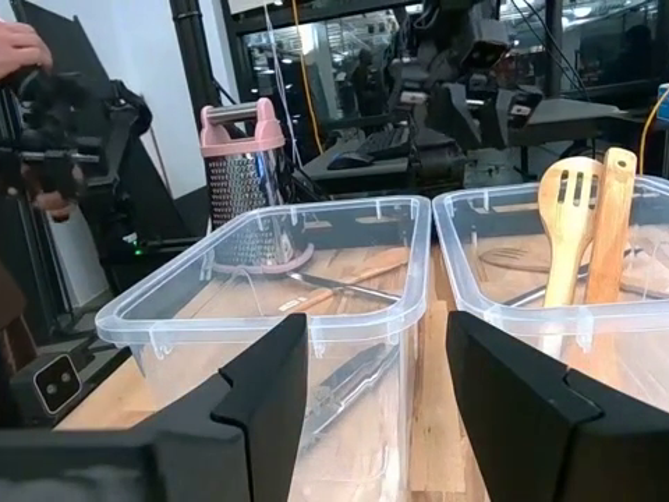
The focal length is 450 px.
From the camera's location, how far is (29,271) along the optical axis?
2742 millimetres

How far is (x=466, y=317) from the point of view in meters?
0.101

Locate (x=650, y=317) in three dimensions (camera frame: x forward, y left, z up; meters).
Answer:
(0.189, -0.134, -0.028)

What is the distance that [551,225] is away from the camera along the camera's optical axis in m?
0.372

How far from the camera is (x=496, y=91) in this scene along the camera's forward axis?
0.521 meters

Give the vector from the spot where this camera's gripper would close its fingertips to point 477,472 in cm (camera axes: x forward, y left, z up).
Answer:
(19.2, -8.5, -13.0)

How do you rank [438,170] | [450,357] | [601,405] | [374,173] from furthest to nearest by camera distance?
1. [374,173]
2. [438,170]
3. [450,357]
4. [601,405]

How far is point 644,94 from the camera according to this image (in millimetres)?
3967

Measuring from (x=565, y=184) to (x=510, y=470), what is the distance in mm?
369

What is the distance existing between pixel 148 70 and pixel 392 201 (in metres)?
4.562

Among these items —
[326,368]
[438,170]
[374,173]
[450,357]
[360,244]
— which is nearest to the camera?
[450,357]

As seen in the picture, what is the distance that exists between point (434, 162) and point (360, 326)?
542 millimetres

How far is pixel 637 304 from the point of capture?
194mm

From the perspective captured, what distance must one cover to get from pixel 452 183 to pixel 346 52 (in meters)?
3.604

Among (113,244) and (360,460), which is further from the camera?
(113,244)

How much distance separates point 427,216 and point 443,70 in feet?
0.863

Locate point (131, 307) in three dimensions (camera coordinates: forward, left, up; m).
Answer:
(0.275, 0.123, -0.034)

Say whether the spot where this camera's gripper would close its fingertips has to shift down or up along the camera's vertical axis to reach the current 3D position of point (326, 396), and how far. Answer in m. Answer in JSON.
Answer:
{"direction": "down", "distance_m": 0.063}

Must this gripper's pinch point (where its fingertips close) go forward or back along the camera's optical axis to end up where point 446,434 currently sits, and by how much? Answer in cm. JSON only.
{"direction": "forward", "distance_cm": 22.9}

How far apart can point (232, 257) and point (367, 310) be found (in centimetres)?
19.6

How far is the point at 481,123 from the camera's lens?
52.1 centimetres

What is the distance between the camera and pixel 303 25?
4.016m

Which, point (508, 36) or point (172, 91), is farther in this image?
point (172, 91)

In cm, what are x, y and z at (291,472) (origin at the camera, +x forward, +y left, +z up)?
(8.6, 0.8, -4.2)

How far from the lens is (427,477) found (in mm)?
302

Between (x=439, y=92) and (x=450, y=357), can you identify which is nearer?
(x=450, y=357)

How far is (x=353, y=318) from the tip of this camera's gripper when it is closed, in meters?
0.116
